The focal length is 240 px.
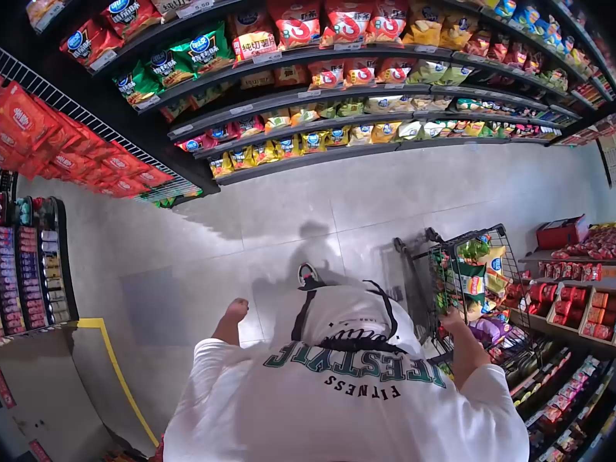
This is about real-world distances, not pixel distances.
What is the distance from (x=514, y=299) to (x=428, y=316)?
36.89 inches

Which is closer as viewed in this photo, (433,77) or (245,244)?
(433,77)

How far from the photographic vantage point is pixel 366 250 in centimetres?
146.5

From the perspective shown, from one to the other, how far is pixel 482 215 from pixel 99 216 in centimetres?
312.4

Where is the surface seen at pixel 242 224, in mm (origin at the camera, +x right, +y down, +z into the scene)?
(-416, -42, 1481)

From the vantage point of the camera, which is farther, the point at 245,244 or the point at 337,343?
the point at 245,244

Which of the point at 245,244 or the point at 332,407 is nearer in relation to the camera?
the point at 332,407

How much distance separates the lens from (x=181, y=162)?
1.027 meters

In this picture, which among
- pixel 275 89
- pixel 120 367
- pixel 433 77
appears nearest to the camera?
pixel 433 77

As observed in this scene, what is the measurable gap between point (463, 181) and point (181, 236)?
2.155 meters

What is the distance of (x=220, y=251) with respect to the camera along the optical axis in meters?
1.497

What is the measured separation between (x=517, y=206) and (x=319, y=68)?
2.242m

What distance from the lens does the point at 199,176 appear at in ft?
3.981

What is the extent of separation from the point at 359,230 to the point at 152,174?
120.5cm

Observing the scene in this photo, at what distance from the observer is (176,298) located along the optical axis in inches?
58.91

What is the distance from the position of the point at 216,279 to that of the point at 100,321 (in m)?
1.559

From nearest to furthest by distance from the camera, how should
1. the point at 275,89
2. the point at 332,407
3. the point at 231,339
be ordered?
1. the point at 332,407
2. the point at 231,339
3. the point at 275,89

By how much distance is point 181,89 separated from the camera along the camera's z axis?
0.616 meters

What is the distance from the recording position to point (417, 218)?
1455 mm

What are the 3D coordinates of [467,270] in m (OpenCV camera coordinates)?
(0.624, 0.145, 0.765)

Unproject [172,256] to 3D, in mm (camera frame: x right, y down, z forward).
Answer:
(-986, 175, 1516)

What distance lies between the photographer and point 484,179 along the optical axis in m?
1.573

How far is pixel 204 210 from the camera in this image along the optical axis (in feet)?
4.885
